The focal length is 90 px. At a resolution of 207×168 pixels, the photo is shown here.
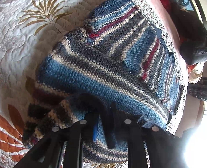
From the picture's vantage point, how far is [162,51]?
199mm

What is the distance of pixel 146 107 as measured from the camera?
7.59 inches

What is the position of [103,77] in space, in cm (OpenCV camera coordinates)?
(0.0, -1.0, 13.0)

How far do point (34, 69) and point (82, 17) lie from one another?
0.11 meters

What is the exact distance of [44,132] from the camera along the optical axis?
7.7cm

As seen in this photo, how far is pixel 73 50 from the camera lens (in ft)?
0.34

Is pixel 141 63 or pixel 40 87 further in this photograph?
pixel 141 63

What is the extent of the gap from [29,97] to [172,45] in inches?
21.71

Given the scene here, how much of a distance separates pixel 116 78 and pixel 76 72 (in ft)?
0.21

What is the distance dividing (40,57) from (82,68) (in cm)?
6.1

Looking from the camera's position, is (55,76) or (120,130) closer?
(120,130)

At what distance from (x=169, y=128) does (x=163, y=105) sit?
31.3 centimetres

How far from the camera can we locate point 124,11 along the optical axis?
0.13 m

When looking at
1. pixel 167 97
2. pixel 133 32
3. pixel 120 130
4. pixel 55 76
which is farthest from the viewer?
pixel 167 97

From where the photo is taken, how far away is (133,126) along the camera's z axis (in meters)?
0.07

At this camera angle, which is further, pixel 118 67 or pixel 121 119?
pixel 118 67

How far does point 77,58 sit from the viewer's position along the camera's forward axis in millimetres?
109

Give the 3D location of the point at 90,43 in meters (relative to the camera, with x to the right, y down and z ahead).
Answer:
(-0.016, -0.051, 0.104)

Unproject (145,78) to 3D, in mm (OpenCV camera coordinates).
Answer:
(80, -10, 157)

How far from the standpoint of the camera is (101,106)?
3.88 inches

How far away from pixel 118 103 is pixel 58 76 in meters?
0.10

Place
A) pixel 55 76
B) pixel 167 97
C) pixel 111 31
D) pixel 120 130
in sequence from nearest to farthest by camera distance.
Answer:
pixel 120 130 < pixel 55 76 < pixel 111 31 < pixel 167 97

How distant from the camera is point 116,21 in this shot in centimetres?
12.6
